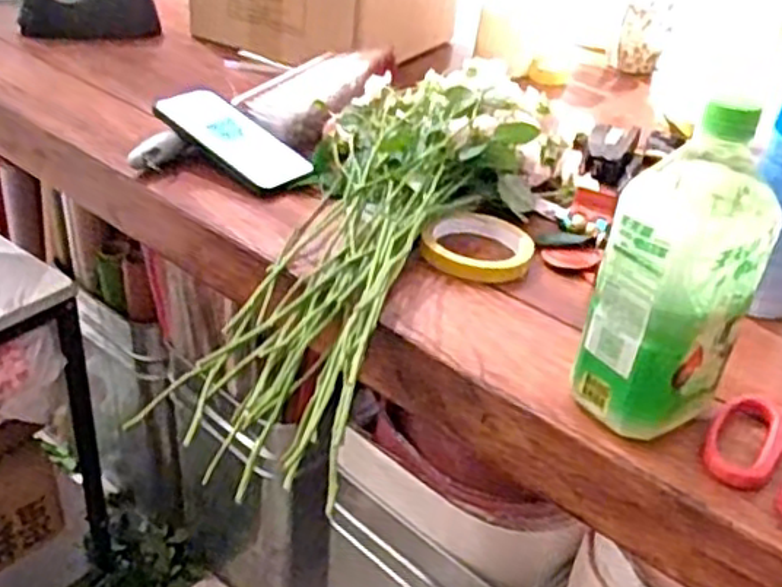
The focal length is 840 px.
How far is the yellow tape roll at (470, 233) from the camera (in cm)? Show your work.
Opposite edges: (421, 235), (532, 259)
Actual span parallel to the image plane ~ 9.7 cm
Span in the image = sqrt((532 - 421)**2 + (259 - 235)**2) = 114 px
Distance from the camera = focal length * actual span / span in the image = 840 * 9.7 / 114 = 71.5 cm
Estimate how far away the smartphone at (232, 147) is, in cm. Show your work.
Opposite edges: (172, 96), (293, 184)
Actual span parallel to the image plane ~ 14.8 cm
Span in the image = sqrt((293 - 172)**2 + (184 - 96)**2) = 150 px
Distance from the camera = focal length * actual span / span in the image = 840 * 14.8 / 150 = 82.9 cm
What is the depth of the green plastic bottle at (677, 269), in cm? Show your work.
Opposite edges: (744, 99), (610, 431)
Actual span parallel to the image plane ~ 22.1 cm
Span in the image = sqrt((744 - 610)**2 + (431 - 99)**2) = 358 px
Distance from the camera = focal length * actual span / span in the image = 840 * 22.1 / 358 = 51.9 cm
